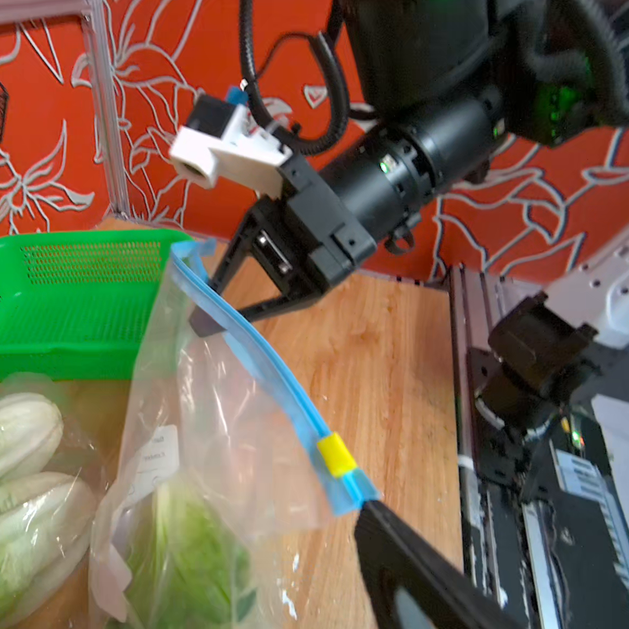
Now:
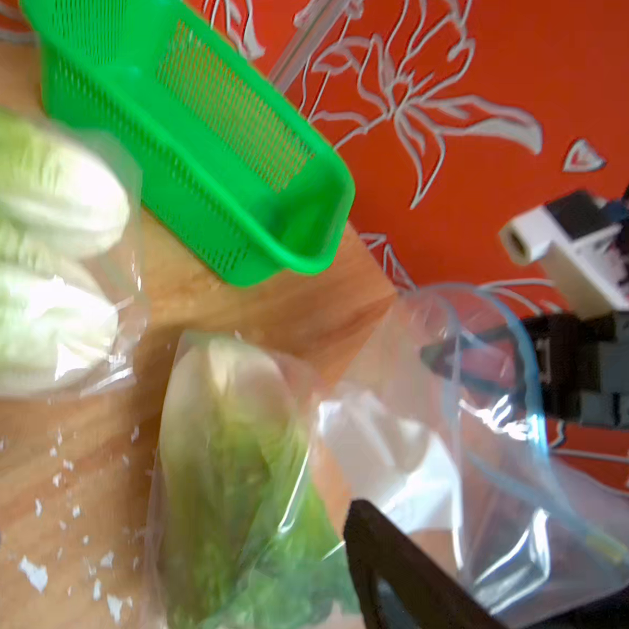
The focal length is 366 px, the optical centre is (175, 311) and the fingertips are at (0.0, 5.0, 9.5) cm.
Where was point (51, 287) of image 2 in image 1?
[24, 511]
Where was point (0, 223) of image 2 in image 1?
out of view
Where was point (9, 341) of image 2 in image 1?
[22, 562]
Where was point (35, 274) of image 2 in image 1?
[13, 510]
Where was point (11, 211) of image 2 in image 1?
out of view
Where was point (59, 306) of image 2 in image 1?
[36, 516]
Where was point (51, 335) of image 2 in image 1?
[45, 536]
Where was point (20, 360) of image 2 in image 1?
[37, 567]
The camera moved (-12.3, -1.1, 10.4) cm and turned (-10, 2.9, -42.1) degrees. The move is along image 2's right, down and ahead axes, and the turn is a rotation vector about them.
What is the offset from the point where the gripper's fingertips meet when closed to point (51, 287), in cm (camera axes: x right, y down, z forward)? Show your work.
Same point in image 1: (24, 511)
Lens distortion: small, but non-square pixels can throw off triangulation
Estimated depth: about 21.0 cm
Right of the camera = (x - centre x) * depth / focal length = (51 - 175) * 21.0 / 366 = -7.1 cm
Down from the camera = (y - centre y) * depth / focal length = (287 - 311) * 21.0 / 366 = -1.4 cm
Offset = (right, down, depth) - fingertips = (-7.1, -1.4, 21.0) - (0.0, 5.0, 9.5) = (-7.1, -6.4, 11.5) cm
Between the fingers? no
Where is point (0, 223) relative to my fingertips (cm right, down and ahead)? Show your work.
Same point in image 1: out of view, so can't triangulate
Estimated depth: about 20.9 cm
Right of the camera: about -10.0 cm
Down from the camera: about -4.7 cm
Offset = (right, down, depth) - fingertips = (-10.0, -4.7, 20.9) - (0.0, 5.0, 9.5) = (-10.0, -9.7, 11.4) cm
Between the fingers? no
